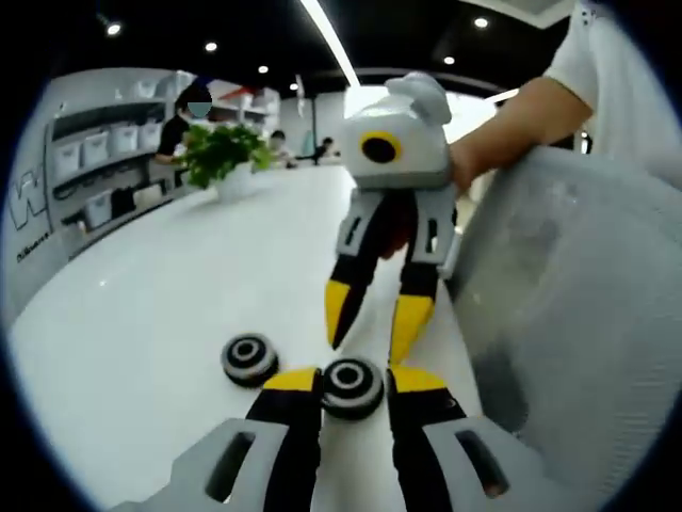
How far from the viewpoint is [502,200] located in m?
0.208

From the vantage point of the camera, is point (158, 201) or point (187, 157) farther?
point (158, 201)

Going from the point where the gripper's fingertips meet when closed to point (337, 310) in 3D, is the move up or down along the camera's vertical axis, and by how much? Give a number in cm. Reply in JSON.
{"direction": "up", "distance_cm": 2.4}

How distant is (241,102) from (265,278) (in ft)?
12.115

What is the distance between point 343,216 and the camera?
476mm

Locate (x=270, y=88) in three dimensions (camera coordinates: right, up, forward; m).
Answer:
(-1.689, 3.754, 3.616)

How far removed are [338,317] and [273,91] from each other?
518.2 cm

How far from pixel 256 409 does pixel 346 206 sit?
0.515m

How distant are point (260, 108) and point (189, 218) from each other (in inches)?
152.49

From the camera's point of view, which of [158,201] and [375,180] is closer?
[375,180]

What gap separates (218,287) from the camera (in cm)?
24.4

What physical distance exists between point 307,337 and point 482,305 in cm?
17.4

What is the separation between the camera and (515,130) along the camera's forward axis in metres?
0.163

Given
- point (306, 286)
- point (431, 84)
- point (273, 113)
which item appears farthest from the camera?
point (273, 113)

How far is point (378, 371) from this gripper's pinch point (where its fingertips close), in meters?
0.024

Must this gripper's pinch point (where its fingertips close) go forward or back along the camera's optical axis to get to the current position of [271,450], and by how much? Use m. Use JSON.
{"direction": "back", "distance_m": 0.071}

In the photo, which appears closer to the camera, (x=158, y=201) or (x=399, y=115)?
(x=399, y=115)

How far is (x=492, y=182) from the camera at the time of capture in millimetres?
224

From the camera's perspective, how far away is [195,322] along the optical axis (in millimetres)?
187

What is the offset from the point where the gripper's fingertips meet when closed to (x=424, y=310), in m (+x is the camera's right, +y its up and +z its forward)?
(0.042, 0.029, 0.014)

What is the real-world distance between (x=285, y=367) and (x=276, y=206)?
51.2 cm

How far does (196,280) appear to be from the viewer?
0.843ft

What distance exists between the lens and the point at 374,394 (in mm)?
117

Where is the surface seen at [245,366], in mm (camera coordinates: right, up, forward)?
(-69, -70, 130)

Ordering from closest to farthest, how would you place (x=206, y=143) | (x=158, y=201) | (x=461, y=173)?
(x=461, y=173)
(x=206, y=143)
(x=158, y=201)

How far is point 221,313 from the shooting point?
0.203 meters

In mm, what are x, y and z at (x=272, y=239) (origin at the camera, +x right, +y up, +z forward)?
(-130, 39, 371)
